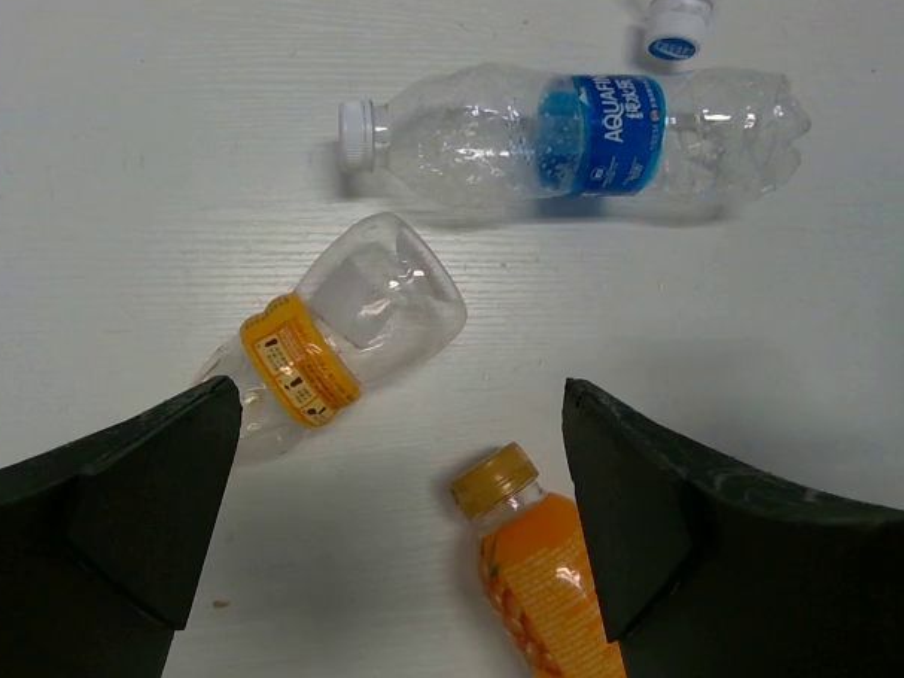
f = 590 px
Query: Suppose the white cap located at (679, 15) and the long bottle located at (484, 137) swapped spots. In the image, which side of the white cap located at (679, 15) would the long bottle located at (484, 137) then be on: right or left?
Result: right
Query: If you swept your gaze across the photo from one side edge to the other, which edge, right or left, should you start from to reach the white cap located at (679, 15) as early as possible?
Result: right
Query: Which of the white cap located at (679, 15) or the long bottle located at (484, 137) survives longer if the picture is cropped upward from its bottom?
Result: the white cap
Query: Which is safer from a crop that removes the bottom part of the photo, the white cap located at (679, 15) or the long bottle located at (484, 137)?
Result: the white cap
